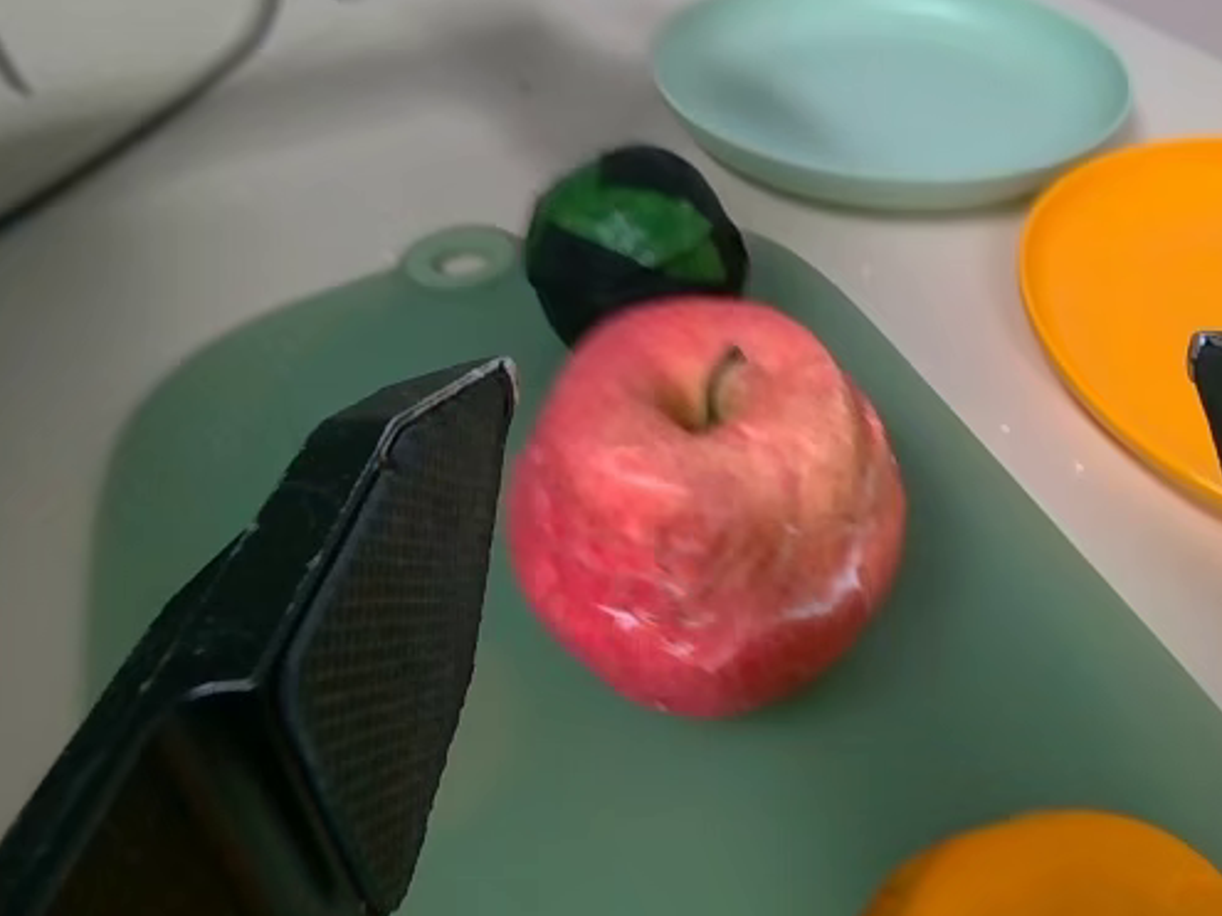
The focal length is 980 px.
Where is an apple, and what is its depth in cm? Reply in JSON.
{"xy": [709, 492], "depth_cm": 17.0}
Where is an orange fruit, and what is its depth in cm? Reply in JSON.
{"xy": [1050, 862], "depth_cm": 14.1}
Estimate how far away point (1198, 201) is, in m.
0.357
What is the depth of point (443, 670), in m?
0.079
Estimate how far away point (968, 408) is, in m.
0.278
